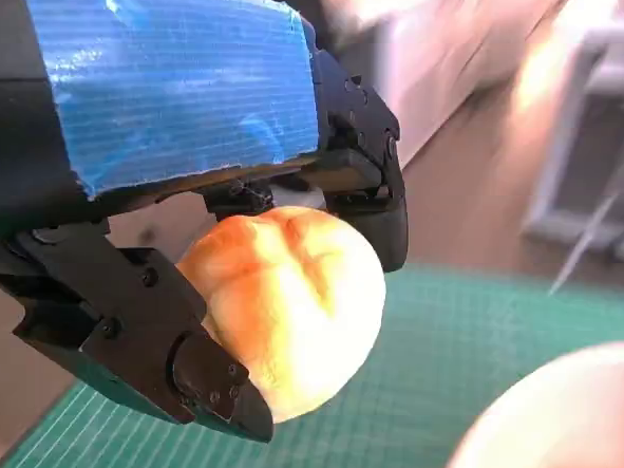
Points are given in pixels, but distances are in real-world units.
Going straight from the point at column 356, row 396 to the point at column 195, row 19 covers 24 cm.
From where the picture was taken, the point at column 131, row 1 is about 6 cm away.
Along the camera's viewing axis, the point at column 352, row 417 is 25 cm out.
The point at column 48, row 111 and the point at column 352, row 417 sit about 24 cm from each other.
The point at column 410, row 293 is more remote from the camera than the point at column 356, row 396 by 8 cm.
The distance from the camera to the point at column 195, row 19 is 6 cm.
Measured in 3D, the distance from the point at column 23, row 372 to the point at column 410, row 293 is 29 cm.
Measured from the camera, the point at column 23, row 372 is 28 cm away.
